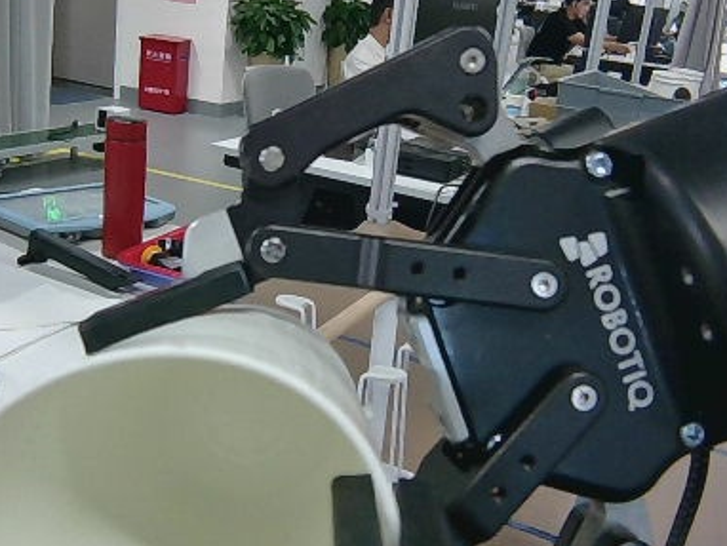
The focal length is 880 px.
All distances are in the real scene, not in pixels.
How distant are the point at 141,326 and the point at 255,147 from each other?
0.044 meters

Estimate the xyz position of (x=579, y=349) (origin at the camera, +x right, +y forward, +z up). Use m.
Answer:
(0.047, 0.196, -0.016)

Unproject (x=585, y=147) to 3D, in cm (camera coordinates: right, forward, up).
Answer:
(4.9, 19.7, 2.8)

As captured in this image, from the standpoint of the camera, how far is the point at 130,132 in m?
1.320

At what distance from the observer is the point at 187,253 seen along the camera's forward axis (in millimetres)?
190

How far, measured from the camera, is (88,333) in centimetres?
17.9

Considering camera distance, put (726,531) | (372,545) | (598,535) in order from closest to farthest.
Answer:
(372,545) → (598,535) → (726,531)

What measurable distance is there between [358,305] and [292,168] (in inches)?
18.69

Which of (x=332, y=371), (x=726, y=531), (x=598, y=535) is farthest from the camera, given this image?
(x=726, y=531)

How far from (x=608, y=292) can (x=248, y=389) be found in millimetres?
87

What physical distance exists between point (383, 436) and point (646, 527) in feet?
1.599

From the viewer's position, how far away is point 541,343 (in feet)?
0.638

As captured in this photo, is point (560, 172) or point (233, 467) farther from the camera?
point (233, 467)

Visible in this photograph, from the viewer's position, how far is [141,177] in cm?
135.9

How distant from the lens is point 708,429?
7.80 inches

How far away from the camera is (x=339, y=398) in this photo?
0.165m

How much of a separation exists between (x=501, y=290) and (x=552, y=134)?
1.69 inches

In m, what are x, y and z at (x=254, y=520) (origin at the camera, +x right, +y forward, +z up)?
(-0.027, 0.217, -0.060)

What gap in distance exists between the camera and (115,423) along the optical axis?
0.668 ft

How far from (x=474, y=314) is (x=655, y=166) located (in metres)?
0.049

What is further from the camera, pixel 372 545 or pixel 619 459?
pixel 619 459

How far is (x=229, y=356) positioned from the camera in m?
0.158
